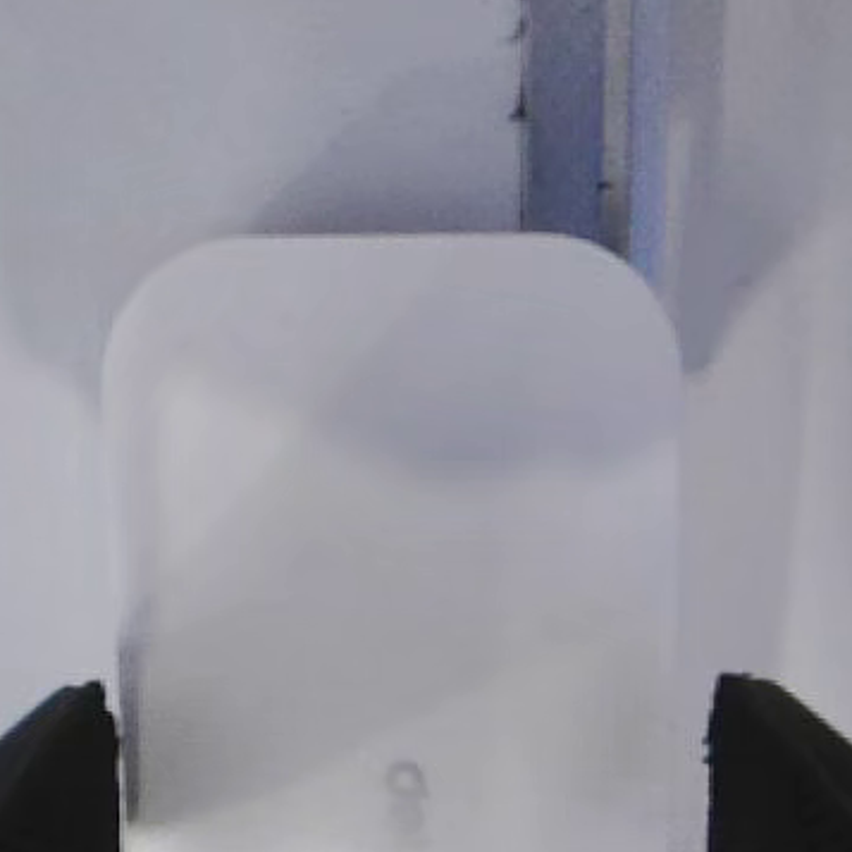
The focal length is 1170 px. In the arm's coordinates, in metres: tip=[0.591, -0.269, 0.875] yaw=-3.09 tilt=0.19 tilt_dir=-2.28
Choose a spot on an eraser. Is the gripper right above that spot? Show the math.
Eraser: pixel (394, 533)
Going straight down, the gripper lands at: (395, 702)
Error right in the picture ≈ 0.000 m
Error up in the picture ≈ 0.019 m
Picture right, in the arm's axes = (cos(yaw), sin(yaw)) = (cos(-3.09), sin(-3.09)) = (-0.999, -0.052)
Picture up, in the arm's axes = (-sin(yaw), cos(yaw)) = (0.052, -0.999)
Move = error right · picture right + error up · picture up = 0.000 · (-0.999, -0.052) + 0.019 · (0.052, -0.999) = (0.001, -0.019) m
Target = tip + move = (0.591, -0.269) + (0.001, -0.019) = (0.592, -0.288) m
Length of the move = √(0.001² + (-0.019)²) = 0.019 m
Lined up (within 0.02 m)? 0.019 < 0.02, so yes
